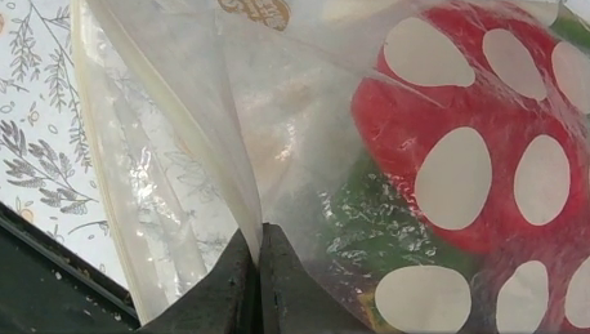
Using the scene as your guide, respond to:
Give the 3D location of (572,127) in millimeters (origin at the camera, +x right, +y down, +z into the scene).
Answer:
(97, -14, 201)

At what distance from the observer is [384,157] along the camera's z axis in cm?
16.6

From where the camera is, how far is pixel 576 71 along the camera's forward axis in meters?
0.21

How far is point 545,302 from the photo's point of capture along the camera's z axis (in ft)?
0.66

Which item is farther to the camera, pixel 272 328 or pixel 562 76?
pixel 562 76

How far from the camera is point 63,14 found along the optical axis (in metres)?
0.36

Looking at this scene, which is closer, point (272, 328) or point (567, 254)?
point (272, 328)

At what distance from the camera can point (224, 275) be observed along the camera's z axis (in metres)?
0.10

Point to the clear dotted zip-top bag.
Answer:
[330, 164]

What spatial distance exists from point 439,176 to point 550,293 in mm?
69

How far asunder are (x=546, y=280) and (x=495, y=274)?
0.03 metres

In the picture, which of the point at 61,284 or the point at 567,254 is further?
the point at 61,284

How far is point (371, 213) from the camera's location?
0.16 metres

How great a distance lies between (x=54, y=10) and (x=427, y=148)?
11.44 inches

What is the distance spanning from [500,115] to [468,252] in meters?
0.05

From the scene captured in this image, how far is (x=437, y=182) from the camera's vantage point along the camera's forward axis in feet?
0.56

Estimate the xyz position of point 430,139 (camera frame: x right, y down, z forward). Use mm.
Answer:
(41, -8, 172)

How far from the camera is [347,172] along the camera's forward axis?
16.1 cm
